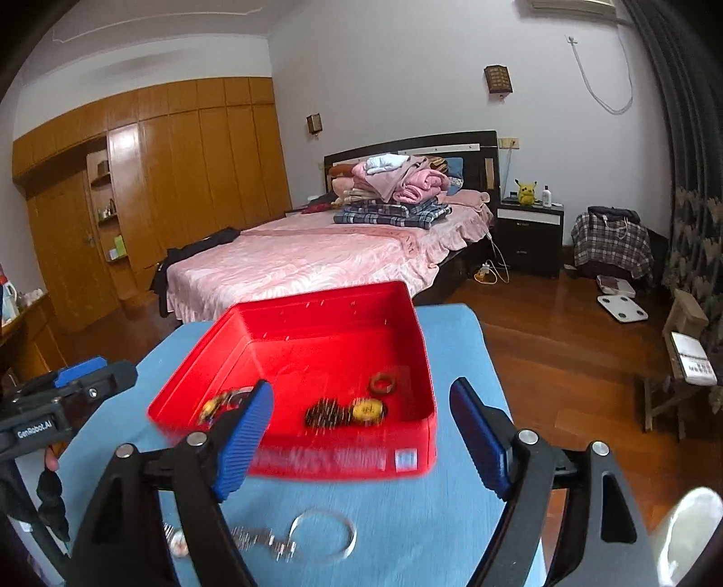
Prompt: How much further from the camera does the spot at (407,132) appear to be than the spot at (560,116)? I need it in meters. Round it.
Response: 0.9 metres

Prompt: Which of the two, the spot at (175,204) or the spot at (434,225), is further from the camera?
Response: The spot at (175,204)

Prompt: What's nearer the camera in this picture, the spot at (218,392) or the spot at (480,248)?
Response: The spot at (218,392)

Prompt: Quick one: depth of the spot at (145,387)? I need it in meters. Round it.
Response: 0.3 metres

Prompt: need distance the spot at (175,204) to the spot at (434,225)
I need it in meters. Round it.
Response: 2.8 metres

